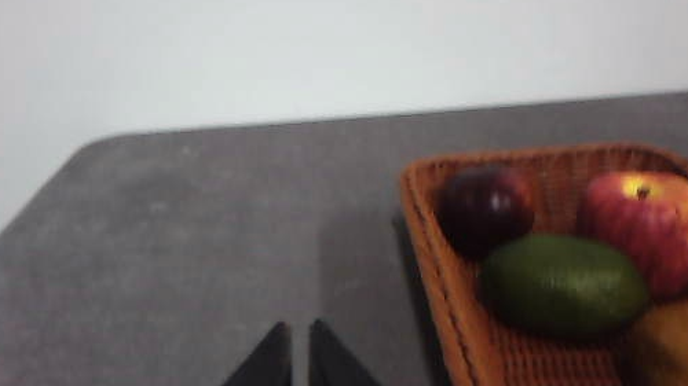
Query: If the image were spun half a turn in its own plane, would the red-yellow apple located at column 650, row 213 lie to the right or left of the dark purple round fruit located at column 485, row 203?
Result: left
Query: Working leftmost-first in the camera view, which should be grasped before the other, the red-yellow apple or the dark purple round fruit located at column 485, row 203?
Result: the dark purple round fruit
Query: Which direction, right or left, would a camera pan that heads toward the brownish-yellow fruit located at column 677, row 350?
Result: right
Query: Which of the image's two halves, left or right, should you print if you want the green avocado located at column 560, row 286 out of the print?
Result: left
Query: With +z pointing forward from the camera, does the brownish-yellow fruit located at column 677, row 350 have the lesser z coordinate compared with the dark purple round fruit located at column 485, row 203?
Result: yes
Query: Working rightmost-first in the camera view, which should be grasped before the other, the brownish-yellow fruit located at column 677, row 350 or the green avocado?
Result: the brownish-yellow fruit
